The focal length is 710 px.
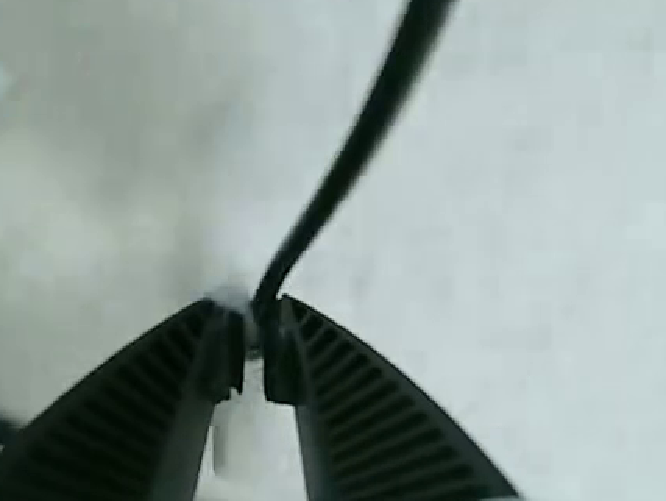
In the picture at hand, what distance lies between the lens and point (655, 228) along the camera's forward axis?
0.154 metres

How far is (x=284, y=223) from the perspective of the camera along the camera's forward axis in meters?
0.150

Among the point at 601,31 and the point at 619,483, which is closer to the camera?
the point at 601,31

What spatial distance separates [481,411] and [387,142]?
0.230 feet

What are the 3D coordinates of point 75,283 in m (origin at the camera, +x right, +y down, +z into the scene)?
(-0.058, 0.007, 0.155)

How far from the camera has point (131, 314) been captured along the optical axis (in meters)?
0.159

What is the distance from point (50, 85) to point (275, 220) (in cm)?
5.3

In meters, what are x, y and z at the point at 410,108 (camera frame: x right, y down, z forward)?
(0.015, -0.028, 0.140)

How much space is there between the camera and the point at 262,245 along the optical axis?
0.153 metres

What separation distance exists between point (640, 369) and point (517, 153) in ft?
0.199

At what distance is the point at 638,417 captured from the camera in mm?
175

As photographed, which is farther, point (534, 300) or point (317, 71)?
point (534, 300)

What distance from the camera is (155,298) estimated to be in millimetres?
157

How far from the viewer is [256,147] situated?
5.62 inches

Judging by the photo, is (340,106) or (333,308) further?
(333,308)

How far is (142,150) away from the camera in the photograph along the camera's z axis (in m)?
0.142

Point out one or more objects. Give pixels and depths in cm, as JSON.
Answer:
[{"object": "small white plug", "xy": [233, 442], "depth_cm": 17.5}]

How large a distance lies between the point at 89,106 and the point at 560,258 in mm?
103
